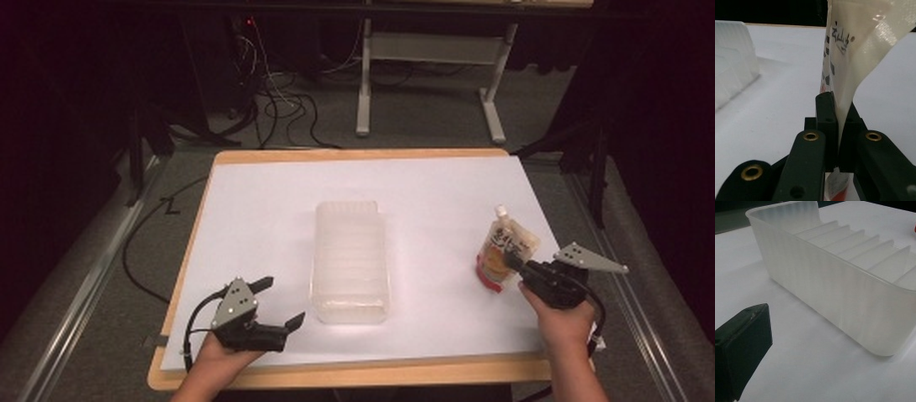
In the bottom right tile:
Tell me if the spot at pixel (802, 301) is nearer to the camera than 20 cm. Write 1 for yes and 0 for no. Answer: 0
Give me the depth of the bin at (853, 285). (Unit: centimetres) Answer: The camera is 15 cm from the bin at (853, 285).
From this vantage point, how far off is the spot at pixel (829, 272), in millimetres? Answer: I'd say 166 mm.
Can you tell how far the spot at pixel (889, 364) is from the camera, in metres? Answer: About 0.17 m from the camera.
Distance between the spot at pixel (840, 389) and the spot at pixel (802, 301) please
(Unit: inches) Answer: Around 5 in, point to point.
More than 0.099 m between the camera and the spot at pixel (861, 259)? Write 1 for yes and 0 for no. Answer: 1
